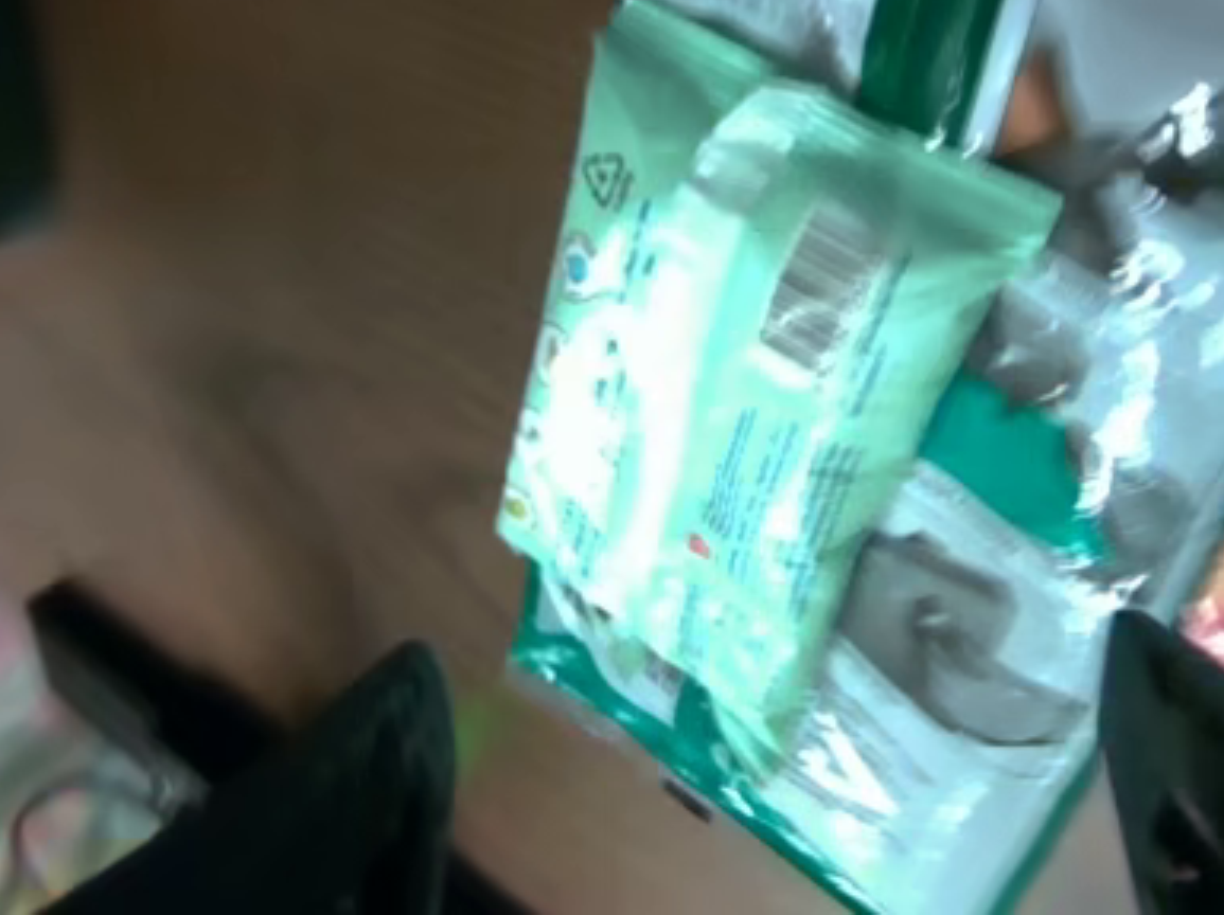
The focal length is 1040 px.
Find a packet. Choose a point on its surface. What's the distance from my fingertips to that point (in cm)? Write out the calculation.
Where the fingertips would meet: at (748, 717), depth ≈ 9.5 cm
Packet: at (793, 252), depth ≈ 16.1 cm
Forward = object depth − fingertip depth = 16.1 − 9.5 = 6.6 cm
Right of the fingertips ≈ 0.7 cm
Down from the fingertips ≈ -4.8 cm
Straight-line distance = √(forward² + right² + down²) = √(6.6² + 0.7² + (-4.8)²) = 8.2 cm
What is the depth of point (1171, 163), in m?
0.136
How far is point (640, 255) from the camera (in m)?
0.175
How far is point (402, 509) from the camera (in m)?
0.298
